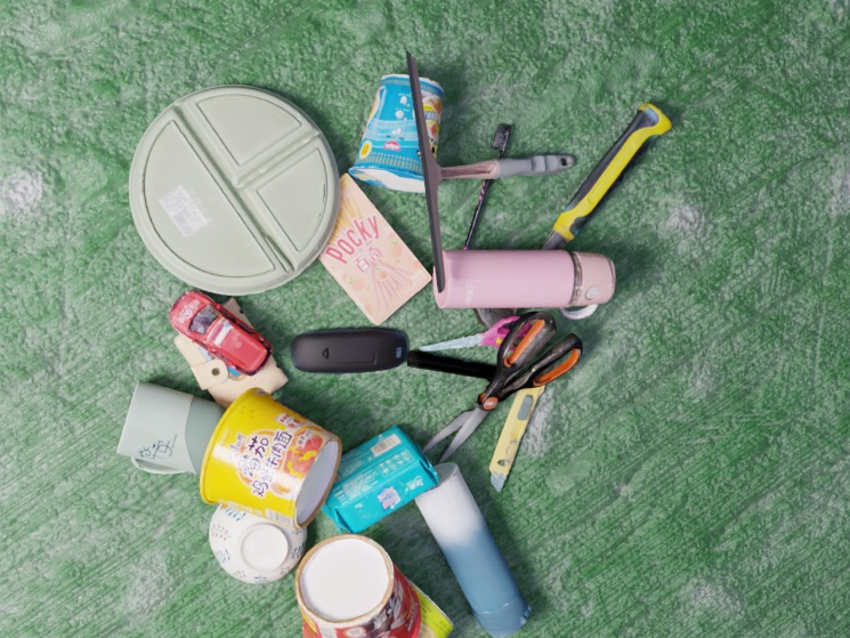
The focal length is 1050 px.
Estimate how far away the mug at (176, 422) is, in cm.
115.2
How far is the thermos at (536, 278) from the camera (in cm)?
117.6
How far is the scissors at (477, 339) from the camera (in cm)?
120.9
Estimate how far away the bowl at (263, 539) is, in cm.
119.4
